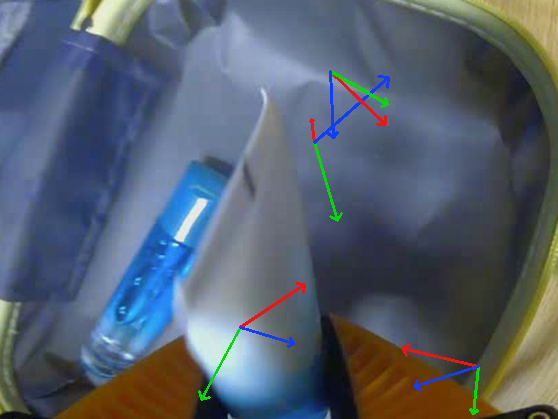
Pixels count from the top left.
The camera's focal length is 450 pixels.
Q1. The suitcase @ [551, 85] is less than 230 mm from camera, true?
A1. yes

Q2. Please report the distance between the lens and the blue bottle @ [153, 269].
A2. 206 mm

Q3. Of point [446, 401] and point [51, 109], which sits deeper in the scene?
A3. point [51, 109]

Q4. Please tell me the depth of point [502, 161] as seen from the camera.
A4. 181 mm

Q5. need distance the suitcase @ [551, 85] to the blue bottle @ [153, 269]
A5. 192 mm

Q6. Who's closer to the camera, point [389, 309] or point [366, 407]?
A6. point [366, 407]

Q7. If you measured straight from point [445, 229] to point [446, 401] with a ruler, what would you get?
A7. 112 mm

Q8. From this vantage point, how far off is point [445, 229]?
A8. 190 mm

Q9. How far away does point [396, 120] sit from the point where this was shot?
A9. 200 mm

